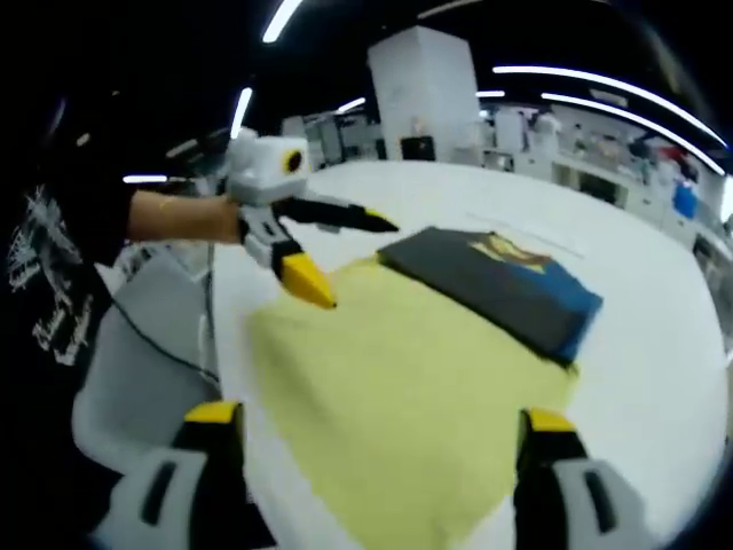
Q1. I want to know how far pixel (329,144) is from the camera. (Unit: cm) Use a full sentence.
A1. Looking through the camera, pixel (329,144) is about 462.9 centimetres away.

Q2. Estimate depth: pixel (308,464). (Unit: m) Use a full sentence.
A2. From where the picture was taken, pixel (308,464) is about 0.162 metres away.

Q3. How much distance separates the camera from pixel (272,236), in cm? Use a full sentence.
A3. The distance between the lens and pixel (272,236) is 18.3 centimetres.

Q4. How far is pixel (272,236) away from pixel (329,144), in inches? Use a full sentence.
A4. As the crow flies, pixel (272,236) to pixel (329,144) is 222.5 inches.

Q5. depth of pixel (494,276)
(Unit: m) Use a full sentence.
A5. Seen from the camera, pixel (494,276) lies at a depth of 0.305 metres.

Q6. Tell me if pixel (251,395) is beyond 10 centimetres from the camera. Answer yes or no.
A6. yes

